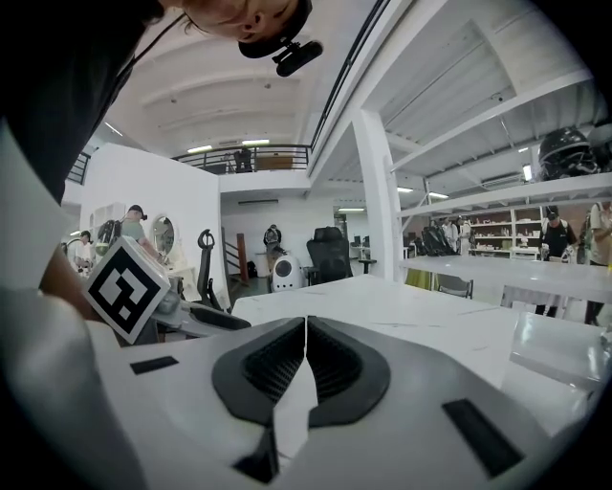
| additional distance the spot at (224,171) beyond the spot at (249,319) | 10 ft |
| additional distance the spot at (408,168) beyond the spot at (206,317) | 3 ft |
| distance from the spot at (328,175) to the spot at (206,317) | 11 ft |
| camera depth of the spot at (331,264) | 5 ft |
